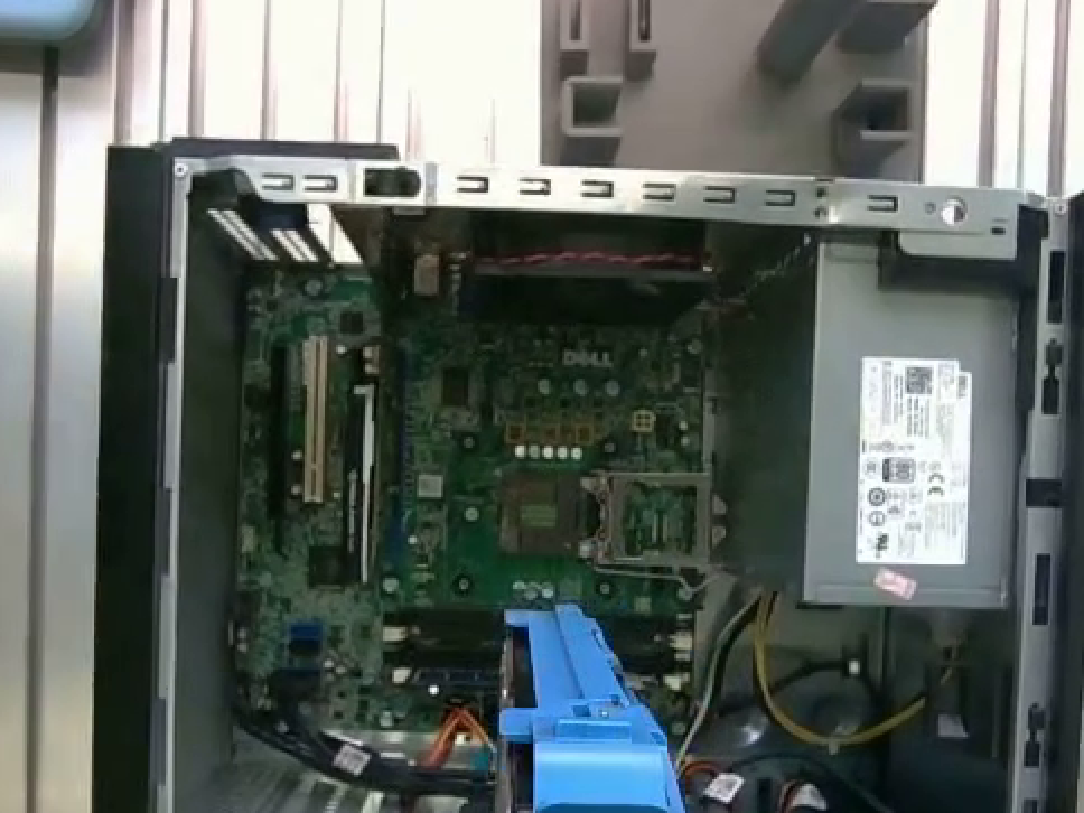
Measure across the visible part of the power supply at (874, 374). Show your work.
Physical size ~ 13.6 cm
Edges: (857, 604), (885, 242)
Size in pixels = sqrt((885 - 857)**2 + (604 - 242)**2) = 363 px
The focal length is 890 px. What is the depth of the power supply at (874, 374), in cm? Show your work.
Depth = focal length * physical size / size in pixels = 890 * 13.6 / 363 = 33.3 cm
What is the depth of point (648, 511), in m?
0.48
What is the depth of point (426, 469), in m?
0.47
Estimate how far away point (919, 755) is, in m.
0.43
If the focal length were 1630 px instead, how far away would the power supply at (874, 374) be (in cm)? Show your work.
Depth = focal length * physical size / size in pixels = 1630 * 13.6 / 363 = 61.1 cm
